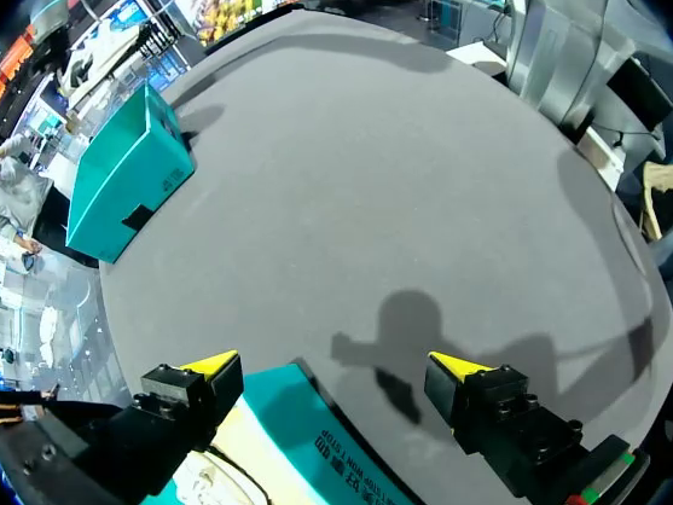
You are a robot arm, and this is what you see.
Tell me the distance between the camera and the surface at (291,350).
29.5 cm.

Tell me the distance between the camera and the surface at (556,190).
28.5 cm.

Tell me the distance between the camera and the surface at (364,307).
29.5 cm.

Tell me the distance between the camera and the surface at (437,309).
27.7 cm.

Tell me the distance between the camera and the surface at (475,143).
33.5 cm.

Tell me the distance between the camera and the surface at (421,440).
23.1 cm.

Estimate the camera's range to the surface at (528,255).
27.0 cm.

